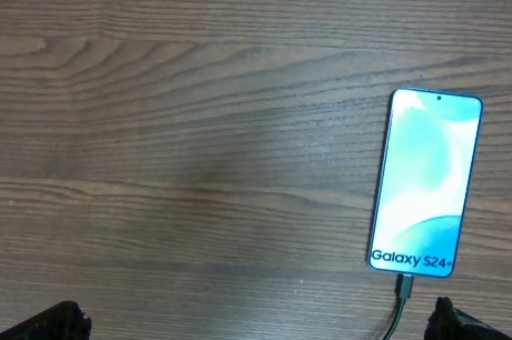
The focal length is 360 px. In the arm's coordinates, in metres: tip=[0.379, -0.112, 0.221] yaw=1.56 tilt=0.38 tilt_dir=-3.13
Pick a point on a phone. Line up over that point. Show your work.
Phone: at (434, 117)
Going straight down, the gripper lands at: (262, 212)
Error right in the image ≈ 0.144 m
Error up in the image ≈ 0.084 m
Image right, in the arm's axes = (cos(yaw), sin(yaw)) = (cos(1.56), sin(1.56)) = (0.011, 1.000)
Image up, in the arm's axes = (-sin(yaw), cos(yaw)) = (-1.000, 0.011)
Move = error right × image right + error up × image up = 0.144 × (0.011, 1.000) + 0.084 × (-1.000, 0.011) = (-0.082, 0.145) m
Target = tip + move = (0.379, -0.112) + (-0.082, 0.145) = (0.297, 0.033) m
Length of the move = √((-0.082)² + 0.145²) = 0.167 m
Lined up before the move (within 0.02 m)? 0.167 ≥ 0.02, so no
